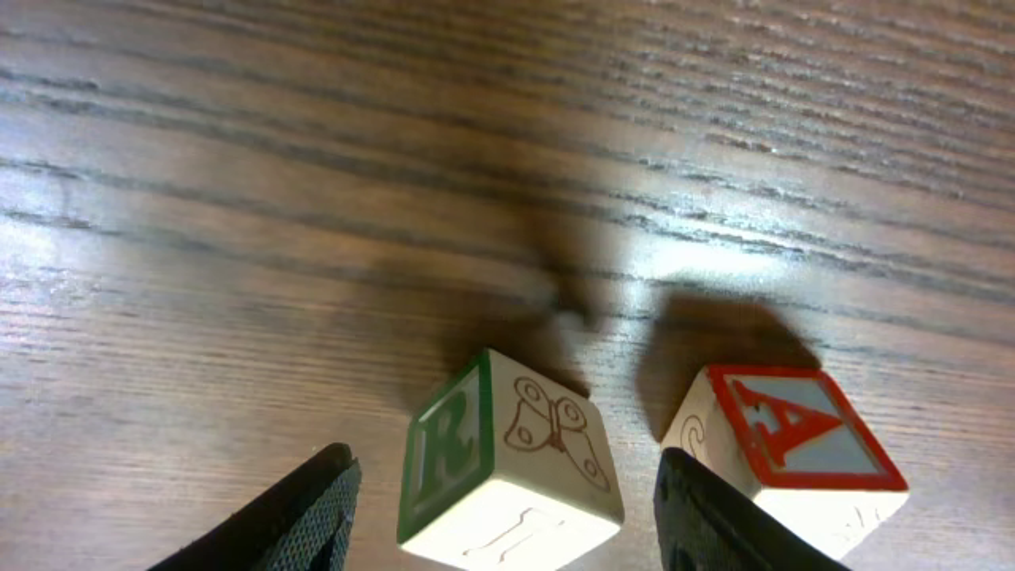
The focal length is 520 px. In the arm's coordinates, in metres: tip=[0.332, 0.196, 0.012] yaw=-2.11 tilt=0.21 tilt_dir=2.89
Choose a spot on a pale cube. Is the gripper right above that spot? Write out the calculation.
Pale cube: at (513, 505)
Going straight down, the gripper lands at: (501, 472)
Offset right in the picture ≈ 0.001 m
Offset up in the picture ≈ 0.004 m
Picture right, in the arm's axes = (cos(yaw), sin(yaw)) = (cos(-2.11), sin(-2.11)) = (-0.513, -0.858)
Picture up, in the arm's axes = (-sin(yaw), cos(yaw)) = (0.858, -0.513)
Move = offset right × picture right + offset up × picture up = 0.001 × (-0.513, -0.858) + 0.004 × (0.858, -0.513) = (0.003, -0.003) m
Goal = tip + move = (0.332, 0.196) + (0.003, -0.003) = (0.335, 0.193) m
Length of the move = √(0.003² + (-0.003)²) = 0.004 m
Lined up (within 0.02 m)? 0.004 < 0.02, so yes
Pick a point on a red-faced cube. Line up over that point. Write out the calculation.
Red-faced cube: at (769, 425)
Going straight down, the gripper lands at: (501, 472)
Offset right in the picture ≈ 0.050 m
Offset up in the picture ≈ 0.006 m
Picture right, in the arm's axes = (cos(yaw), sin(yaw)) = (cos(-2.11), sin(-2.11)) = (-0.513, -0.858)
Picture up, in the arm's axes = (-sin(yaw), cos(yaw)) = (0.858, -0.513)
Move = offset right × picture right + offset up × picture up = 0.050 × (-0.513, -0.858) + 0.006 × (0.858, -0.513) = (-0.021, -0.046) m
Goal = tip + move = (0.332, 0.196) + (-0.021, -0.046) = (0.311, 0.150) m
Length of the move = √((-0.021)² + (-0.046)²) = 0.051 m
Lined up before the move (within 0.02 m)? 0.051 ≥ 0.02, so no
